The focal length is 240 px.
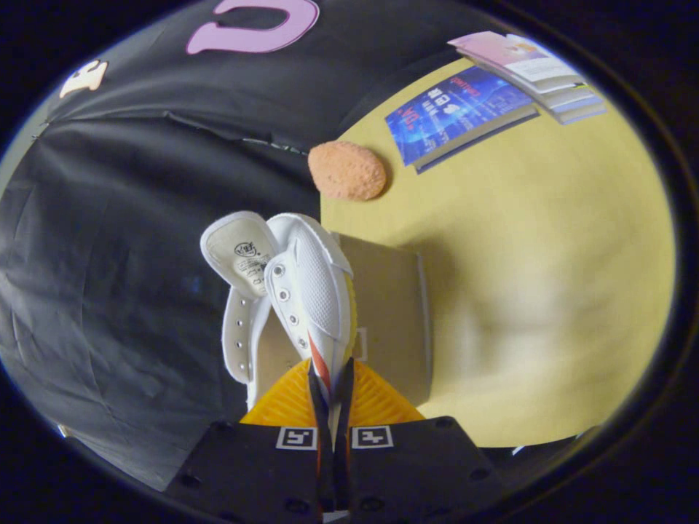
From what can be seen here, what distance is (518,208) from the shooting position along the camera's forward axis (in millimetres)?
246

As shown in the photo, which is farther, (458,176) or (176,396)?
(176,396)

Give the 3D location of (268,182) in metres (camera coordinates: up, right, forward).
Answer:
(0.299, -0.258, 0.702)

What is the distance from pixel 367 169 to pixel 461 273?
0.820 feet

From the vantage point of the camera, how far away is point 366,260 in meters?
0.268

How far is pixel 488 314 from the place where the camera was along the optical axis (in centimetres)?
26.2

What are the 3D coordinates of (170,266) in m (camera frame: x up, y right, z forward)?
(-0.007, -0.469, 0.499)

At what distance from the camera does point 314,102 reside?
55.5cm

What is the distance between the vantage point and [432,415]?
277 mm

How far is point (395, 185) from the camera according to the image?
1.385 feet

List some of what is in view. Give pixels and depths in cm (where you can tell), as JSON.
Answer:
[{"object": "blue book", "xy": [454, 113], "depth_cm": 28.1}, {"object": "white canvas shoe", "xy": [290, 291]}, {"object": "brown cardboard storage box", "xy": [396, 320], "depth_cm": 27.5}, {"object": "yellow table", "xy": [538, 291], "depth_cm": 21.5}]

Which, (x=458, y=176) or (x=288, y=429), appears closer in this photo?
(x=288, y=429)

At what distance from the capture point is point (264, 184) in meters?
0.697

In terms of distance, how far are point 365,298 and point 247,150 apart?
725 millimetres

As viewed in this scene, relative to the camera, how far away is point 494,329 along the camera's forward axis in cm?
25.1

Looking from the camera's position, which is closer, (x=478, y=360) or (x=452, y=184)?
(x=478, y=360)

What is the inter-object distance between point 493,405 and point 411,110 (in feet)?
1.845

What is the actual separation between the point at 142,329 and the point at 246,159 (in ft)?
2.151
